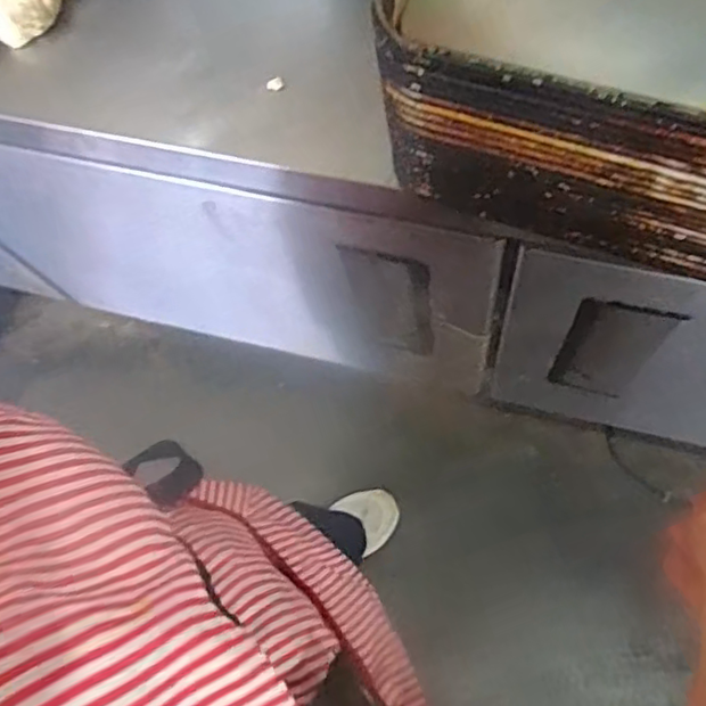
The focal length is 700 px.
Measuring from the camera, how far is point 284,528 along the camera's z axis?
0.481m

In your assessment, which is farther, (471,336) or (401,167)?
(471,336)

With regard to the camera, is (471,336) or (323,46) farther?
(471,336)

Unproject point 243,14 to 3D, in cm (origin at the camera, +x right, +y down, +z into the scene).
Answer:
(-10.6, -33.3, 65.3)

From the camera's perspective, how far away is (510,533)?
1.273 m

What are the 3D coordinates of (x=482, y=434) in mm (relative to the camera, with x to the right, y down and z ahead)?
(244, 141, 1303)

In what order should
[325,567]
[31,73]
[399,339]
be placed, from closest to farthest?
[325,567]
[31,73]
[399,339]

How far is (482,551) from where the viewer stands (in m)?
1.281

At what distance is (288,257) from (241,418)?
0.667 meters

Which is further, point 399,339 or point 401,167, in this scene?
point 399,339

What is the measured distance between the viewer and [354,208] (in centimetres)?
64.0

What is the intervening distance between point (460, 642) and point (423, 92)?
41.42 inches

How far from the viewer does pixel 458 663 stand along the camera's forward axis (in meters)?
1.223

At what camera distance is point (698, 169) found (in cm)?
38.1

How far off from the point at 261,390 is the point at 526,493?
53.7cm

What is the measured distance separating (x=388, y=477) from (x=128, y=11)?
924mm

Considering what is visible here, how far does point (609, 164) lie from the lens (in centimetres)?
40.9

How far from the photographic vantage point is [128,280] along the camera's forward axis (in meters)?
1.075

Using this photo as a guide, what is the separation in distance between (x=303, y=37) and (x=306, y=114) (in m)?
0.086

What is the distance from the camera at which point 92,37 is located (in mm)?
677

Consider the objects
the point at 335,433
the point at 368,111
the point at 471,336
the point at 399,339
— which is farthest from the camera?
the point at 335,433

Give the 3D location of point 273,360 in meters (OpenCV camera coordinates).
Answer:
(-0.148, 0.004, 1.392)

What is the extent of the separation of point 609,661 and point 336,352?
0.641 metres
